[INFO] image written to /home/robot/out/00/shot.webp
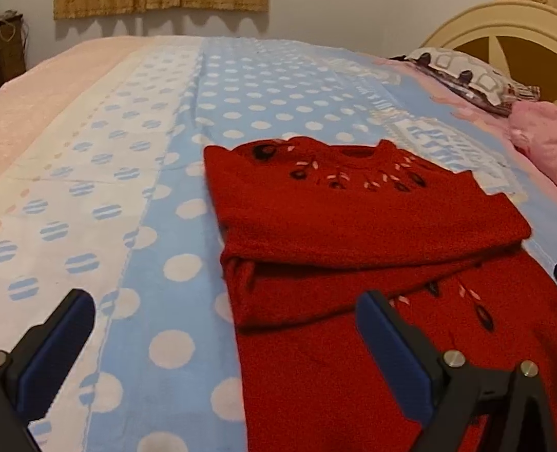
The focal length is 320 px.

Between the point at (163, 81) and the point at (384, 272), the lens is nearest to the point at (384, 272).
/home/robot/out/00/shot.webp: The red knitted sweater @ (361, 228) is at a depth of 29.7 cm.
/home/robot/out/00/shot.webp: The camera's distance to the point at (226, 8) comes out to 170.8 cm.
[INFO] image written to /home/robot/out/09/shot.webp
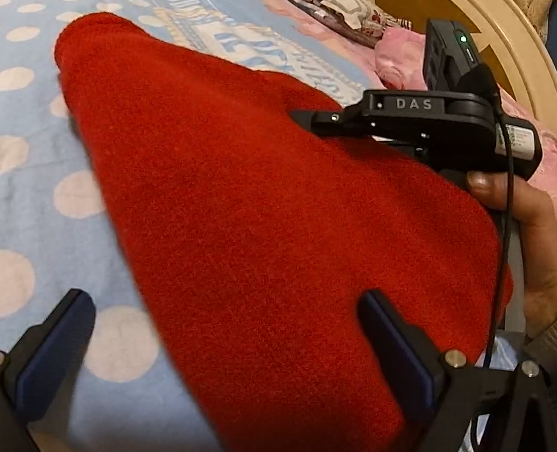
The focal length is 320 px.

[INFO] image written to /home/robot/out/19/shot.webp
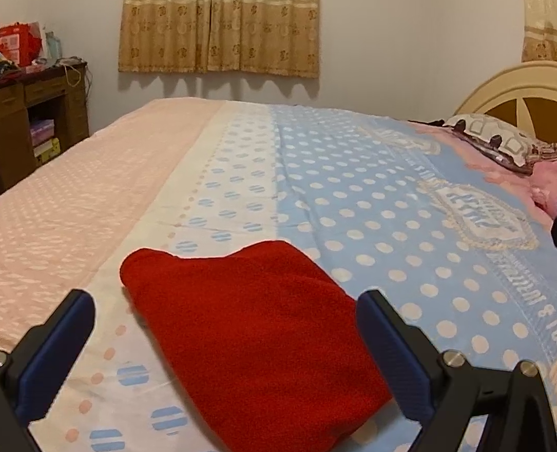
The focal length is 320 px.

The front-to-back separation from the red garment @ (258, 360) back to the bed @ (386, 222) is 33.2 cm.
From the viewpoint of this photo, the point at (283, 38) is 197.3 cm away.
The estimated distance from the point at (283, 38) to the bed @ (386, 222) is 195.5 cm.
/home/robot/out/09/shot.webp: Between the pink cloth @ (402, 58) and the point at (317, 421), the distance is 66.6 cm.
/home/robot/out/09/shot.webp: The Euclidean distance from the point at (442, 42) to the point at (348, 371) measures 20.7 cm.
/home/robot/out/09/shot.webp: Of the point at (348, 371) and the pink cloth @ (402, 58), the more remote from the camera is the pink cloth @ (402, 58).
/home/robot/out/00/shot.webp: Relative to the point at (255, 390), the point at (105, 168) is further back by 15.6 cm.
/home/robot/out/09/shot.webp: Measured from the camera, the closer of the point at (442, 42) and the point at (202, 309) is the point at (202, 309).
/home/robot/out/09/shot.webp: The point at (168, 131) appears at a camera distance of 11.7 cm.
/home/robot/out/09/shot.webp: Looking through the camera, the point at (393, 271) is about 12.9 cm away.
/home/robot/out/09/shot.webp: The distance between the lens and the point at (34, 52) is 15.4 cm.
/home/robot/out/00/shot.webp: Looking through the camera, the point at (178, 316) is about 21.3 cm away.
